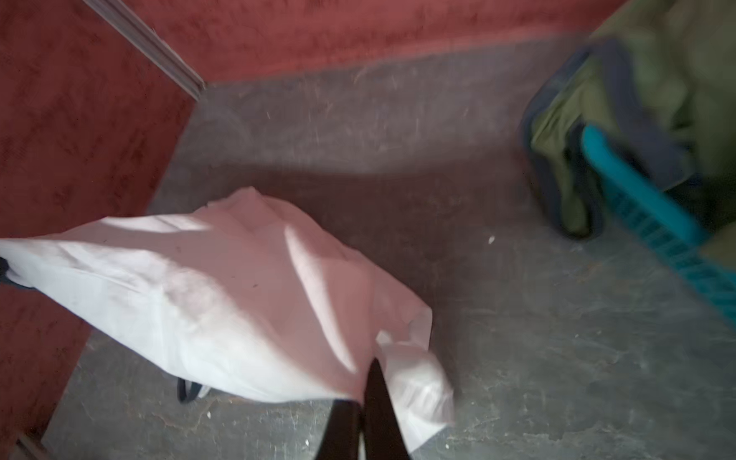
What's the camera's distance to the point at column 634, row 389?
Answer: 256 millimeters
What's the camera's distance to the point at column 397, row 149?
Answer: 412 millimeters
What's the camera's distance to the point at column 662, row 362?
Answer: 255 millimeters
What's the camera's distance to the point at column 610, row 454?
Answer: 249 millimeters
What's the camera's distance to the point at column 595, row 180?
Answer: 273 millimeters
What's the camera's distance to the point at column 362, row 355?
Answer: 99 millimeters
